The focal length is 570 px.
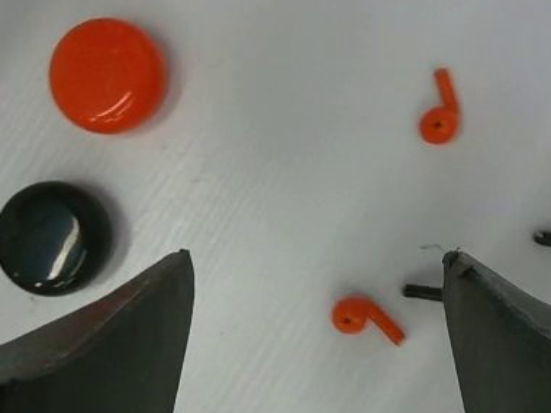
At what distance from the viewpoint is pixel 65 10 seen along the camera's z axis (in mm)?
259

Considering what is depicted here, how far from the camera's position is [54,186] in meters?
0.244

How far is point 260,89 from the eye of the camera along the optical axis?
24.6cm

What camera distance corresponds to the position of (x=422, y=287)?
229mm

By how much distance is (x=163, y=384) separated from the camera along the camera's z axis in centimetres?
12.3

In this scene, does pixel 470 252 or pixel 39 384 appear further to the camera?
pixel 470 252

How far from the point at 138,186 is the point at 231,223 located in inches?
1.75

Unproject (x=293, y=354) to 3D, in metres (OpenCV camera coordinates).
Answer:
(0.008, 0.063, 0.243)

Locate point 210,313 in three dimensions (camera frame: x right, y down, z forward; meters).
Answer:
(-0.028, 0.046, 0.249)

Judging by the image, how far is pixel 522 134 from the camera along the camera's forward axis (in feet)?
0.753

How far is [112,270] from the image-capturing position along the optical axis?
0.255m

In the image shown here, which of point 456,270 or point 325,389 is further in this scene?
point 325,389

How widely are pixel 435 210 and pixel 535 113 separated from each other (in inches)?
2.31

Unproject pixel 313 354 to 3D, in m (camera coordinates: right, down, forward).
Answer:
(0.017, 0.063, 0.242)

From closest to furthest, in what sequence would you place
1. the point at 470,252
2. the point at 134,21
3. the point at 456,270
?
the point at 456,270 < the point at 470,252 < the point at 134,21

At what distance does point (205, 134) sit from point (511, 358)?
181 mm

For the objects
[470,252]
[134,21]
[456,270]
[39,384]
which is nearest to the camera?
[39,384]

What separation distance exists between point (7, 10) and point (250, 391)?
0.660ft

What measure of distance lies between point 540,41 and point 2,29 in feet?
0.777

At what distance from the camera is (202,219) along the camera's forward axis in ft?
0.818

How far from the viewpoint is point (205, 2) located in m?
0.250

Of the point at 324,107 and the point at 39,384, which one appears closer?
the point at 39,384

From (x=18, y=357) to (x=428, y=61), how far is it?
20.0 cm
